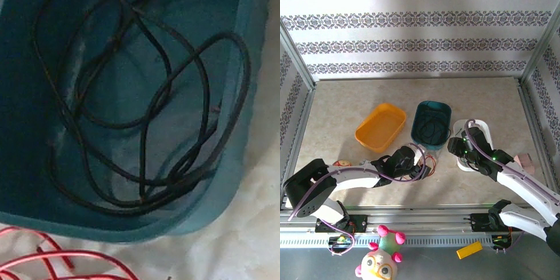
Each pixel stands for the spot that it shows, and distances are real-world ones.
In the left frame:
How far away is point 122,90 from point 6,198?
0.328ft

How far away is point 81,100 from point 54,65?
0.100ft

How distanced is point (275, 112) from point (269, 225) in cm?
6.5

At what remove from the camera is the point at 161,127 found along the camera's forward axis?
282 millimetres

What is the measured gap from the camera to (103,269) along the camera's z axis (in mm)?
276

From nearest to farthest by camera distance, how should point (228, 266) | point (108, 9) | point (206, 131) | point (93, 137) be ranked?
point (228, 266) → point (206, 131) → point (93, 137) → point (108, 9)

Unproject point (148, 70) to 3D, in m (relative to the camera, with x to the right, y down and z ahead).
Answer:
(0.006, -0.046, 0.301)

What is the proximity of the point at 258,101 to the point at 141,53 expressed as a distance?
3.62 inches

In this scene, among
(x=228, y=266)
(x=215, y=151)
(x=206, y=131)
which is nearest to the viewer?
(x=215, y=151)

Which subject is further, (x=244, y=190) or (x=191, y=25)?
(x=191, y=25)

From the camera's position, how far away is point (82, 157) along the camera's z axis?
0.298 meters

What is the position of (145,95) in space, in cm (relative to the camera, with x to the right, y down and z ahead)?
(0.5, -2.9, 29.6)

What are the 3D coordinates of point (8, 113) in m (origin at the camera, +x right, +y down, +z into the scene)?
(-0.079, -0.016, 0.290)

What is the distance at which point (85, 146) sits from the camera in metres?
0.303

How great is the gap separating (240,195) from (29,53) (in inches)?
6.46

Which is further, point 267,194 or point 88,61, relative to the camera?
point 88,61

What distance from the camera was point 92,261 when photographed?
282 millimetres

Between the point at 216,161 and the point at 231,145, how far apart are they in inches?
0.85

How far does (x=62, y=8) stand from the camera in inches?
12.84

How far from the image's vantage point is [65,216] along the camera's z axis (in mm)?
292

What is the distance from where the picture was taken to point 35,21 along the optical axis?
306mm

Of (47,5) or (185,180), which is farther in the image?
(47,5)

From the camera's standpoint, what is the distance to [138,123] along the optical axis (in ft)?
0.940
